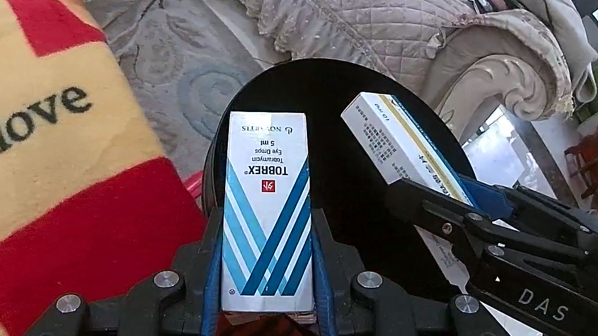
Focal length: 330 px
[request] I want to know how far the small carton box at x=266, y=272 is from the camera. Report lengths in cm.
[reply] Its depth is about 9.5 cm.
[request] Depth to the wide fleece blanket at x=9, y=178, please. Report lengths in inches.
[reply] Maybe 4.4 in.
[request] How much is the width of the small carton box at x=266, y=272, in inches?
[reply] My estimate is 1.1 in.
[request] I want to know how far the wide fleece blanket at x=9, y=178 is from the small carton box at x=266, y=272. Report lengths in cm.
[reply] approx 11.7 cm
